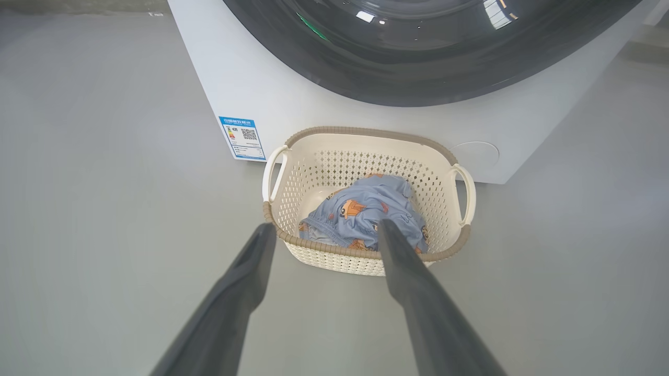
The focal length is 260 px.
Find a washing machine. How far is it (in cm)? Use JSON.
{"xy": [465, 73], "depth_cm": 29.8}
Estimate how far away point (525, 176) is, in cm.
55.8
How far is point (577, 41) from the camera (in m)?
0.25
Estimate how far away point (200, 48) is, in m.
0.35
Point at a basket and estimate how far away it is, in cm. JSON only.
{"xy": [333, 154], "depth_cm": 47.2}
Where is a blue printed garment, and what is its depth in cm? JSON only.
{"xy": [340, 225], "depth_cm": 38.8}
